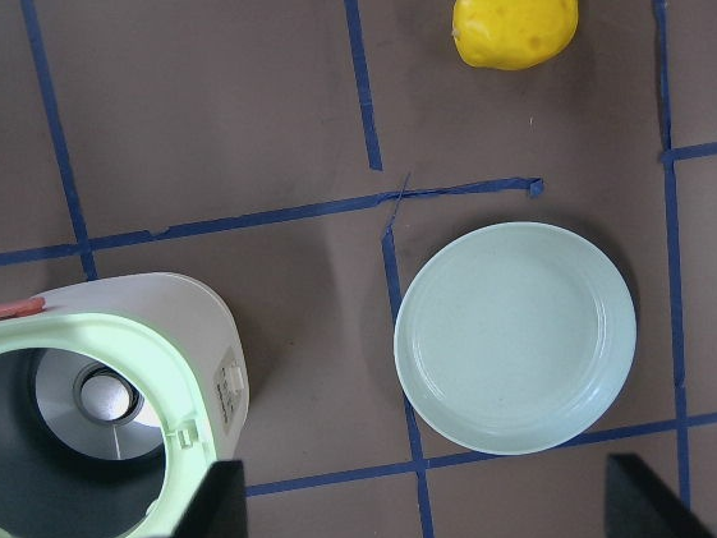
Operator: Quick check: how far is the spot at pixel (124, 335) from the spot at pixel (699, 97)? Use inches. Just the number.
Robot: 18.0
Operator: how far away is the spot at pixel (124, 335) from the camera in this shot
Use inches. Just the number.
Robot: 13.1
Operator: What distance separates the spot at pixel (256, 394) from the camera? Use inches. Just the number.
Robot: 20.3
